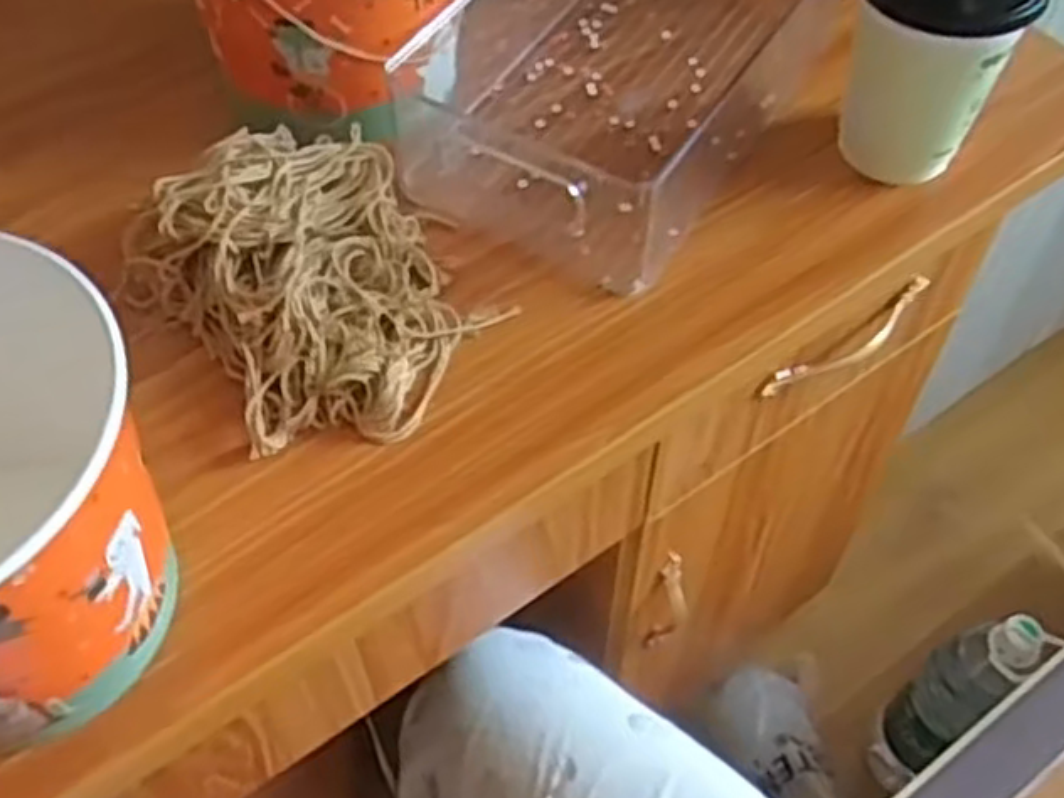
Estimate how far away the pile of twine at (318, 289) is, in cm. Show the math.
Edges: (202, 155), (421, 424)
Physical span ≈ 16.2 cm
Span in the image = sqrt((421 - 202)^2 + (424 - 155)^2) = 347 px
Focal length ≈ 1120 px
Distance from the camera = focal length * physical span / span in the image = 1120 * 16.2 / 347 = 52.3 cm
